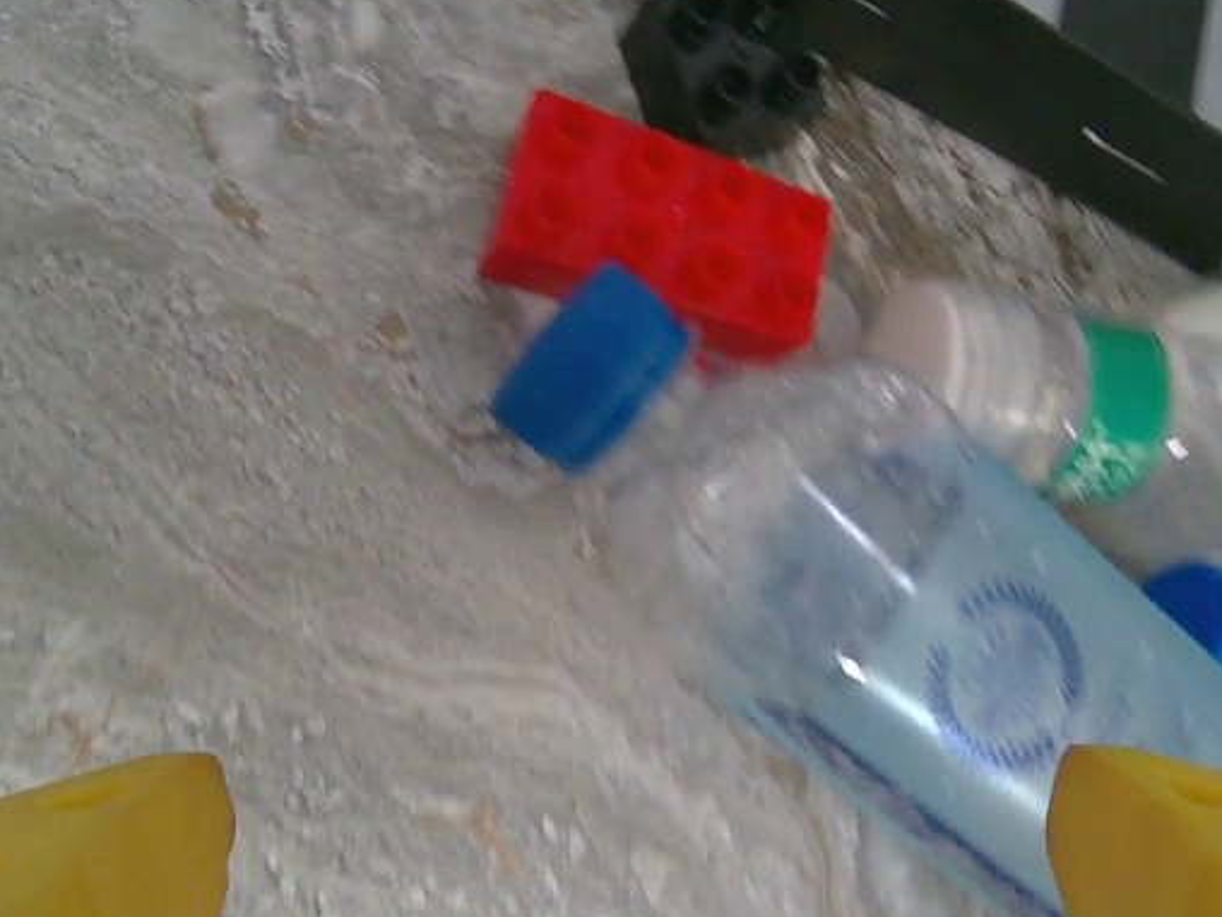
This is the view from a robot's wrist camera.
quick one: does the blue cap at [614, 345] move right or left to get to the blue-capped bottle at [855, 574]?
right

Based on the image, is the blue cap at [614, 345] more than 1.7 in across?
no

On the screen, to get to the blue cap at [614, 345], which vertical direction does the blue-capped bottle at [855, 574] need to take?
up

